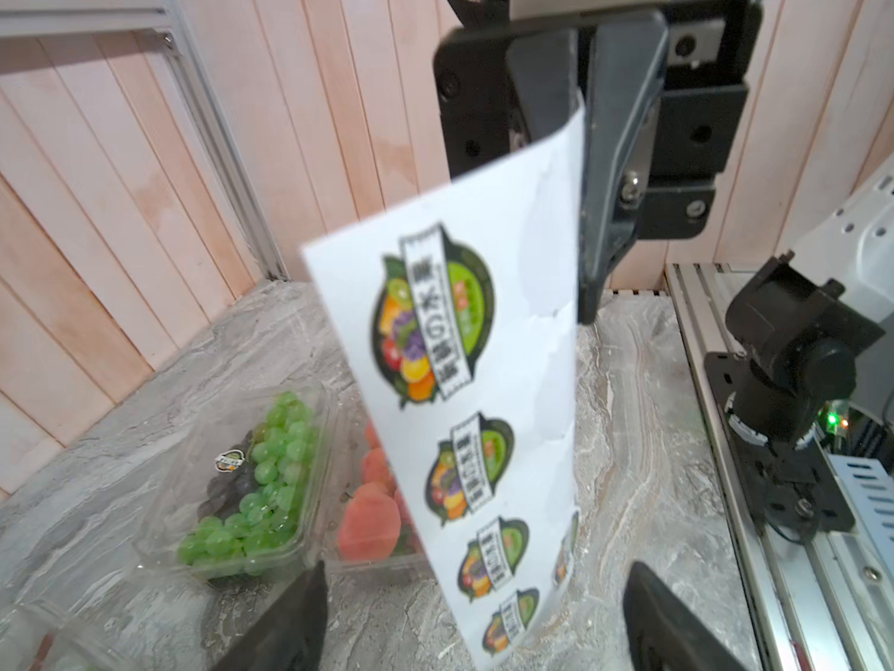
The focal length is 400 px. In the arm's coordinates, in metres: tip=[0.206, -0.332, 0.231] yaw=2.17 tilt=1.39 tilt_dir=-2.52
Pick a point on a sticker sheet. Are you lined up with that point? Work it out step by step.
Sticker sheet: pixel (446, 281)
Going straight down, the gripper lands at: (474, 581)
Error right in the picture: about 0.006 m, after correcting for the viewing angle (in raw pixels, the point is left of the landing spot)
Error up in the picture: about 0.005 m
Picture right, in the arm's axes = (cos(yaw), sin(yaw)) = (cos(2.17), sin(2.17)) = (-0.564, 0.826)
Picture up, in the arm's axes = (-sin(yaw), cos(yaw)) = (-0.826, -0.564)
Move = error right * picture right + error up * picture up = 0.006 * (-0.564, 0.826) + 0.005 * (-0.826, -0.564) = (-0.008, 0.002) m
Goal = tip + move = (0.206, -0.332) + (-0.008, 0.002) = (0.198, -0.330) m
Distance to move = sqrt((-0.008)^2 + 0.002^2) = 0.008 m
Lined up (within 0.02 m)? 0.008 < 0.02, so yes
